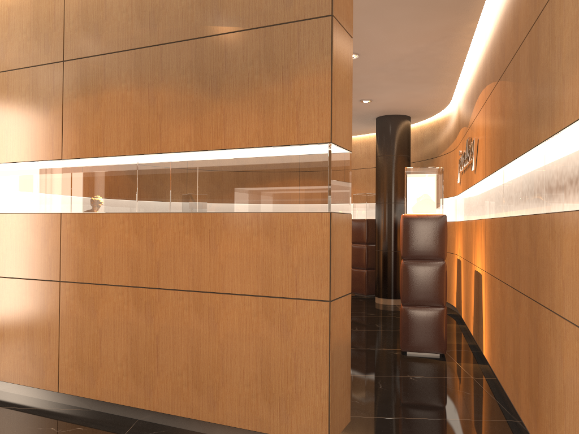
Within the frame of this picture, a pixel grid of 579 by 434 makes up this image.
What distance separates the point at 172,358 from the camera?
11.0 feet

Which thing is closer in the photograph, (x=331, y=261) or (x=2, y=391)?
(x=331, y=261)

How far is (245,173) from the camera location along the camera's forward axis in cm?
314

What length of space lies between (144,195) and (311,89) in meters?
1.38

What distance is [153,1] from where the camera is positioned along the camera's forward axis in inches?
136

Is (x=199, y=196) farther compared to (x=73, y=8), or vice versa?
(x=73, y=8)

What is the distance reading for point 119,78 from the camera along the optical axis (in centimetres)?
357

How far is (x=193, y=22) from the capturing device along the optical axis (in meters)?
3.32

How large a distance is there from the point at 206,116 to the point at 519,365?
266cm

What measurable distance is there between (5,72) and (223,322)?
277 cm

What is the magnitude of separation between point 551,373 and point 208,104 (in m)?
2.53

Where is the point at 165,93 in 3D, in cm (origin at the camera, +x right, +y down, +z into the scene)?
(-84, -84, 340)

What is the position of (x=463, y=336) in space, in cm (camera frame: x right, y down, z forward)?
(217, 149, 625)

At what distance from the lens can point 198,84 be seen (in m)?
3.29

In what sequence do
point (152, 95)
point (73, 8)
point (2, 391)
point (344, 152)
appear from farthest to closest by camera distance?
point (2, 391)
point (73, 8)
point (152, 95)
point (344, 152)

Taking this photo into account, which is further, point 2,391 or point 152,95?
point 2,391

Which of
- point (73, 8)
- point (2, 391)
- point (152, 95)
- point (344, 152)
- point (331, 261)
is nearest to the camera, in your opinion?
point (331, 261)

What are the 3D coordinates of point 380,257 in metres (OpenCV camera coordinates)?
(1.60, 0.72, 8.82)

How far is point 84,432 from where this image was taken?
3.29 meters

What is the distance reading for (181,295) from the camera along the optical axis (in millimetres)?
3317

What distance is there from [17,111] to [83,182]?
0.92 meters

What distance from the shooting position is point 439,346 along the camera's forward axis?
524 centimetres

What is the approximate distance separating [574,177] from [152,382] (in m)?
2.82
